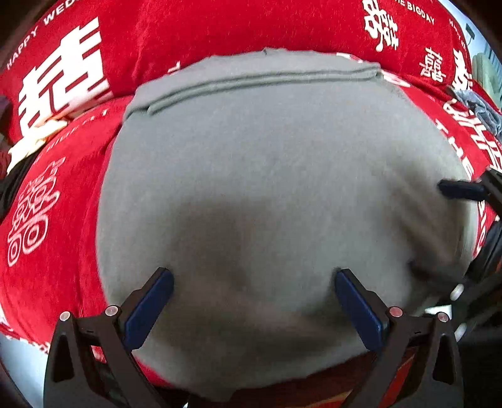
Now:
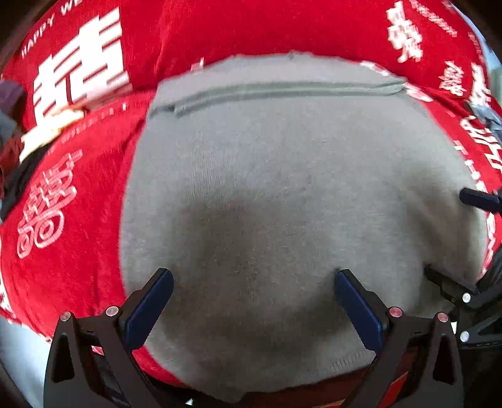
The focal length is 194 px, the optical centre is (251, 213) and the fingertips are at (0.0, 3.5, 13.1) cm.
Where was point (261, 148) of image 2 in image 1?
[240, 141]
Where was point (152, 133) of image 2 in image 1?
[128, 133]
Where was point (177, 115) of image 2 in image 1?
[150, 114]
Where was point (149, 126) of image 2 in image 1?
[125, 127]
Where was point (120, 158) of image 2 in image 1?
[100, 161]
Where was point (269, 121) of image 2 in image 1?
[242, 113]
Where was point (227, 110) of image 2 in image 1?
[198, 104]
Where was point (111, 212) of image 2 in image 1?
[90, 213]
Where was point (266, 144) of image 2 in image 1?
[244, 136]
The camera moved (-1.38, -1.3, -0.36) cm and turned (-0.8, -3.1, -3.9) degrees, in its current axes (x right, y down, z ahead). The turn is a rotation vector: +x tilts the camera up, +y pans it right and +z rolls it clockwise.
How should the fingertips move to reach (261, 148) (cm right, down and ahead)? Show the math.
Same point in image 1: (240, 141)
Lens distortion: too large to triangulate
Depth ≈ 15.1 cm
Right of the camera ≈ 0.9 cm
Down from the camera ≈ -5.3 cm
From the fingertips = (right, down, depth) - fingertips = (0.9, -5.3, 15.1) - (0.0, 3.5, 13.1) = (0.9, -8.8, 2.0) cm
Between the fingers? no
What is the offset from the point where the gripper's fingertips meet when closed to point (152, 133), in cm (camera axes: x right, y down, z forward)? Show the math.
Same point in image 1: (128, 133)
Lens distortion: too large to triangulate
Depth ≈ 17.9 cm
Right of the camera ≈ -10.8 cm
Down from the camera ≈ -8.7 cm
From the fingertips = (right, down, depth) - fingertips = (-10.8, -8.7, 17.9) - (0.0, 3.5, 13.1) = (-10.8, -12.2, 4.8) cm
Between the fingers? no
